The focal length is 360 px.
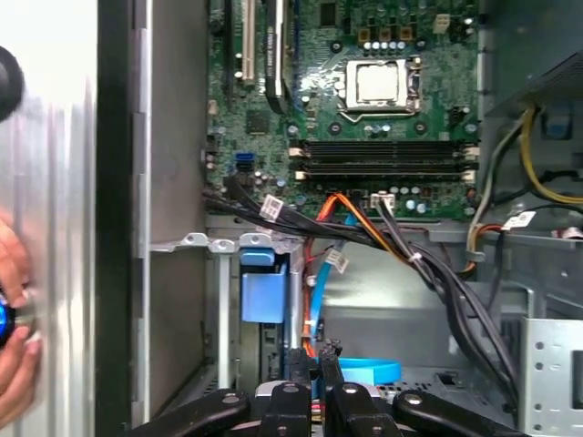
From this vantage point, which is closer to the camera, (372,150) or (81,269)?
(372,150)

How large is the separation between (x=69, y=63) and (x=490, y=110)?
0.415m

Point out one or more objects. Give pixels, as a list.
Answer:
- wires (436,274)

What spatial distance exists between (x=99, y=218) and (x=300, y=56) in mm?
236

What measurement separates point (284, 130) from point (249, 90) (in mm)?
51

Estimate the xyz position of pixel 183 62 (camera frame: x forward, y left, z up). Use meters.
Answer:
(0.284, 0.086, 0.127)

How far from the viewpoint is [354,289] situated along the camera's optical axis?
1.131ft

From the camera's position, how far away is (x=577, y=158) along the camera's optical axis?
0.315 meters

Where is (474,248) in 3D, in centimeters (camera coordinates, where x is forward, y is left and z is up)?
(29.4, -15.0, -2.1)

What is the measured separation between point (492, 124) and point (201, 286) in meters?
0.307

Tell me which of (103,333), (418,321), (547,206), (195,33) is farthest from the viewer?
(418,321)

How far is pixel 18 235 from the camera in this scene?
0.379 meters

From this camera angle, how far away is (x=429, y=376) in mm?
331

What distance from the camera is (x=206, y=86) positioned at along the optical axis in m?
0.340

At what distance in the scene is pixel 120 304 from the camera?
0.601 ft

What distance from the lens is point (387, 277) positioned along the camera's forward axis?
342 mm

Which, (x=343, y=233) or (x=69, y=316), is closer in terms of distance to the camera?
(x=343, y=233)

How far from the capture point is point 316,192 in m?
0.328
